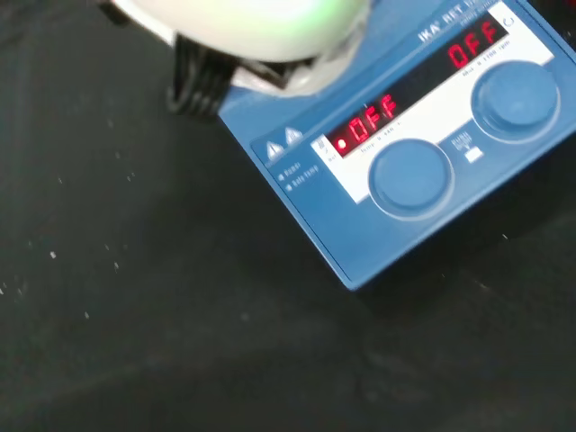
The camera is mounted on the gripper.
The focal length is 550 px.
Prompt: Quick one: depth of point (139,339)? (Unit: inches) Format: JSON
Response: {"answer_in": 13.0}

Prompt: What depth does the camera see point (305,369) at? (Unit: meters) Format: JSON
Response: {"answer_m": 0.290}

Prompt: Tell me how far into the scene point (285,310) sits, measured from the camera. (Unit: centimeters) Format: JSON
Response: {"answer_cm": 30.5}

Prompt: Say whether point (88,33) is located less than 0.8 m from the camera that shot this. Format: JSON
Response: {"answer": true}

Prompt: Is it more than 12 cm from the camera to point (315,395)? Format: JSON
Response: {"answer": true}

